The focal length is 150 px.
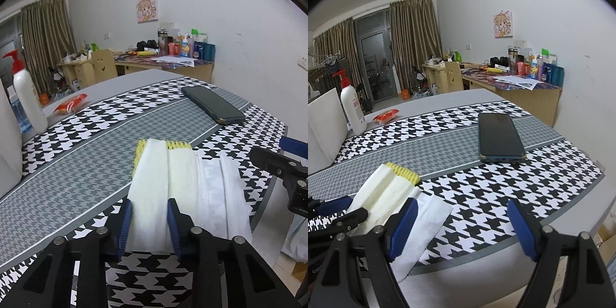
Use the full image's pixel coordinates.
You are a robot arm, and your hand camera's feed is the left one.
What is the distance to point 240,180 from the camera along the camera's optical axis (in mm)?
153

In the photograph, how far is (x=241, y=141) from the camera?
0.21 metres

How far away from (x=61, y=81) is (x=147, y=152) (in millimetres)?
3041

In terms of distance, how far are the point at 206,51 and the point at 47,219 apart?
1196 millimetres

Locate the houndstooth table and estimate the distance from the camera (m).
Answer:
[76, 170], 0.170 m

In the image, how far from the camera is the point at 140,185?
0.428 feet

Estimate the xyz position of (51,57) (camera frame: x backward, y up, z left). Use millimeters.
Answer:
(-2141, 2271, 2258)

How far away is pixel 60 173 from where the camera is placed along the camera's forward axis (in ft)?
0.55

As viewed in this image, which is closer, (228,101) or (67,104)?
(67,104)

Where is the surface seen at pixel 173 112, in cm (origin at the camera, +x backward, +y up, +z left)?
(-26.7, 8.0, -3.8)

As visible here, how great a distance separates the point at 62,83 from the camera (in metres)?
2.19

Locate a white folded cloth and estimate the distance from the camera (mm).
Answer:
(154, 190), 127 mm

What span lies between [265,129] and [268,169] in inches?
8.34

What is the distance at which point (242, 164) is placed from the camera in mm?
174

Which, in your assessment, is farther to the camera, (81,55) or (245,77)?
(81,55)

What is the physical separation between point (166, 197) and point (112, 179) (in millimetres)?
70

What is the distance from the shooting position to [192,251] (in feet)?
0.20

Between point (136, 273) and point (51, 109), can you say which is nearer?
point (136, 273)

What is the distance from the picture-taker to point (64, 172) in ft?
0.55

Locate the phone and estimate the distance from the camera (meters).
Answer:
(212, 104), 0.268 meters
